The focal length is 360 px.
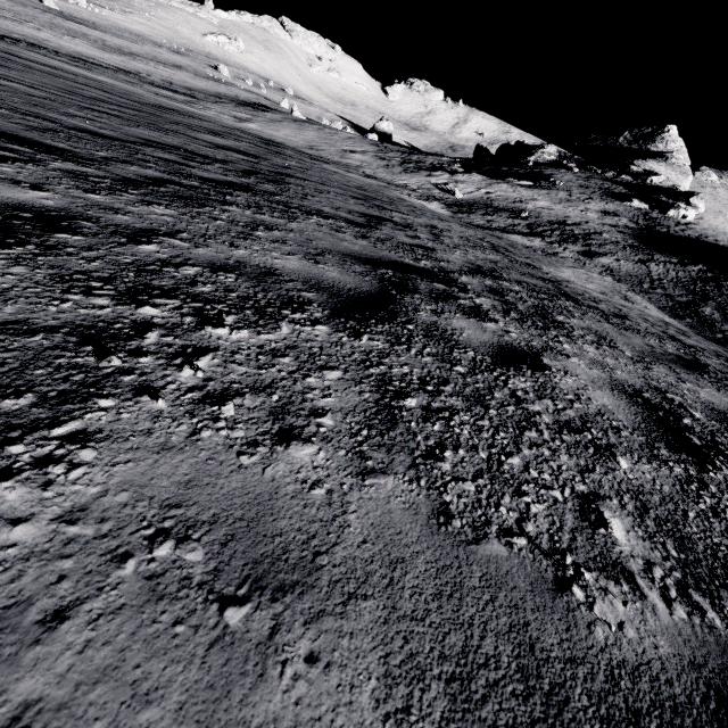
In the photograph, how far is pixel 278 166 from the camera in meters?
10.4

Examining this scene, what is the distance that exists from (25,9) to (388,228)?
2415 inches

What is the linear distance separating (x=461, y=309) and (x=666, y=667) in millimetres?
2734

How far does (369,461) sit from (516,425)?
892mm

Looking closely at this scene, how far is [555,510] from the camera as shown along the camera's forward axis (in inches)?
50.2

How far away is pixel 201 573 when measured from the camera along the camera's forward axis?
0.73 m

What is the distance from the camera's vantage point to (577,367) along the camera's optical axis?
2902 mm

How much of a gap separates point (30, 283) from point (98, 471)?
3.56 feet

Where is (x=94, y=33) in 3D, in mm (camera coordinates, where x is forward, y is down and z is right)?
(44469, -40369, -32865)

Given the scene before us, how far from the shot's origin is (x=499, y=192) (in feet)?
91.4

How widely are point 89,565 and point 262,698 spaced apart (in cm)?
40

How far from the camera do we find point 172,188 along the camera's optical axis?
152 inches

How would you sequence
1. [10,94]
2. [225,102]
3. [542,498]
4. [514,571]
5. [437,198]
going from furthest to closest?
[225,102]
[437,198]
[10,94]
[542,498]
[514,571]

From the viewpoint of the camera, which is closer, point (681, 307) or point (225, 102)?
point (681, 307)

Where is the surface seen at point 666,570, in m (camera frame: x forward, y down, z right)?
(1.18, 0.67, 0.98)

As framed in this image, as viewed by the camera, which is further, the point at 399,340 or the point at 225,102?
the point at 225,102

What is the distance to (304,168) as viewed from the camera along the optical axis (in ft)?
40.8

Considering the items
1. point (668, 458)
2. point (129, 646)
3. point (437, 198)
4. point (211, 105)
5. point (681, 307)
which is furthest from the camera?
point (211, 105)

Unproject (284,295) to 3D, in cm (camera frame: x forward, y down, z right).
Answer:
(223, -42, -48)

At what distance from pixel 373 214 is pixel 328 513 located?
25.8 feet

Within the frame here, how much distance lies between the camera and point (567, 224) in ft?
78.4

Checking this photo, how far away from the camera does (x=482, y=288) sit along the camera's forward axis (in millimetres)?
4652

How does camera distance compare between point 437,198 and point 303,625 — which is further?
point 437,198
